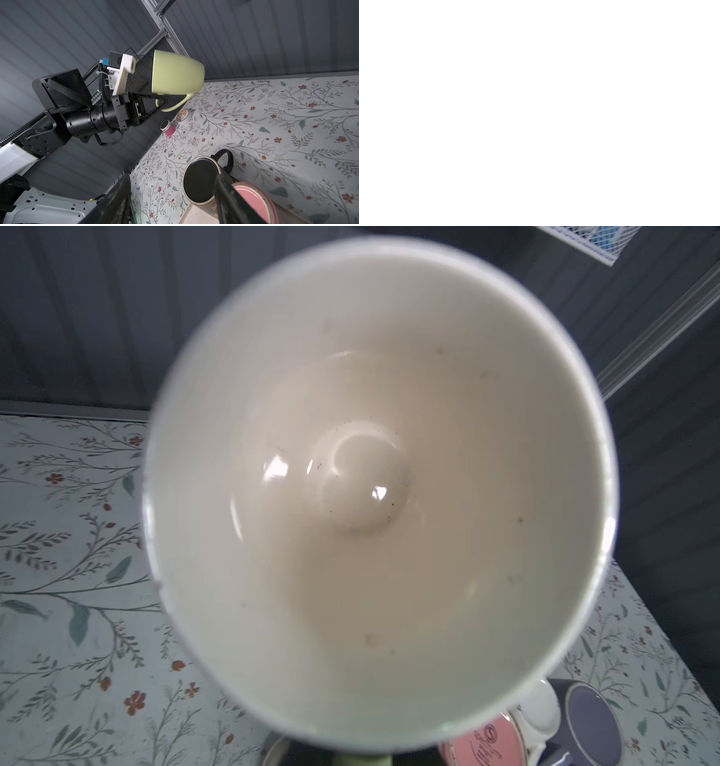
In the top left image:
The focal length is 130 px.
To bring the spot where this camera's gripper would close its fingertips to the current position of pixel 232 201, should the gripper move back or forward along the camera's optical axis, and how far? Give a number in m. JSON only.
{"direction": "back", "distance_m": 0.026}

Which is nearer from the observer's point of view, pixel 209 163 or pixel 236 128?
pixel 209 163

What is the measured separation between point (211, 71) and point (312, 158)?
0.591 metres

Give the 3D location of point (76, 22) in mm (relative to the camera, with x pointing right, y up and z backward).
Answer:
(-419, 352, -543)

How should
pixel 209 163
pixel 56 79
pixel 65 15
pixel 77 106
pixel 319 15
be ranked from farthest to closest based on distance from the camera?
pixel 65 15 > pixel 319 15 > pixel 209 163 > pixel 77 106 > pixel 56 79

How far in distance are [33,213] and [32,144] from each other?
9.30 inches

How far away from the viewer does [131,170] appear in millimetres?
767

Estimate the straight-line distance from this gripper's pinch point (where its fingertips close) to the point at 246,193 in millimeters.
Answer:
197

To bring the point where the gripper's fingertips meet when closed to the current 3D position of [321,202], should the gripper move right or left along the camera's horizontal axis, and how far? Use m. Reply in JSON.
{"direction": "right", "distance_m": 0.280}

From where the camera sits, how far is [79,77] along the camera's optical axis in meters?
0.230

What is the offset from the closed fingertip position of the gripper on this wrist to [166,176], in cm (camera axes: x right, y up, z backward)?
(-2.7, -20.6, -41.7)

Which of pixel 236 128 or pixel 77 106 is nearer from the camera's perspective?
pixel 77 106

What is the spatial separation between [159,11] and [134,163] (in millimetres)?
812

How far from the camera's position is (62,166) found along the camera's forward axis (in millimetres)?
600

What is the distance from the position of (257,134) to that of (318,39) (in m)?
0.301

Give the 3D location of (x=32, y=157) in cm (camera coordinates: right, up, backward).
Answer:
(-27.8, -9.0, -24.8)

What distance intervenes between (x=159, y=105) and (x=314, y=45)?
19.36 inches

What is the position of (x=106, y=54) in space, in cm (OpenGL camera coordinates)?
(-32.6, 25.1, -61.4)

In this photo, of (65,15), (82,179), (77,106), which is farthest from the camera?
(82,179)

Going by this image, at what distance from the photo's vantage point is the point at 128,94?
9.45 inches

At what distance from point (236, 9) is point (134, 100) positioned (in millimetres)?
472

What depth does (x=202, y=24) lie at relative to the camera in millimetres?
575

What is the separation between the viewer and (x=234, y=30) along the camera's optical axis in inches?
19.65

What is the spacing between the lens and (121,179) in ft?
0.281

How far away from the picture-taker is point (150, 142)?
31.44 inches

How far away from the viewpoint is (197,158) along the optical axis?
0.328 m

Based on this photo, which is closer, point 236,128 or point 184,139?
point 236,128
